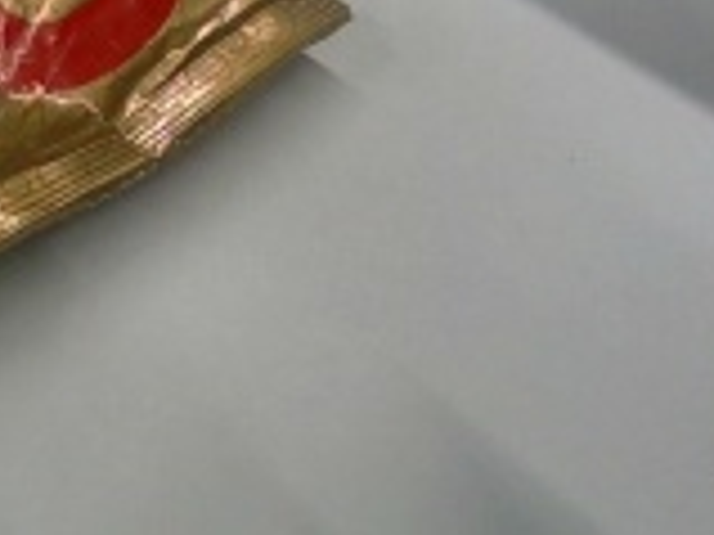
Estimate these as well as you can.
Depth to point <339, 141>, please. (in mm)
About 162 millimetres

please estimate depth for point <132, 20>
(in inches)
About 5.6 inches

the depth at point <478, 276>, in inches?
About 6.0 inches

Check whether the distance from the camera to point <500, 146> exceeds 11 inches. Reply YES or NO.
NO

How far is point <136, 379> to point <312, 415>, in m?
About 0.026 metres

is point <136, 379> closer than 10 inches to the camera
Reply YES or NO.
YES

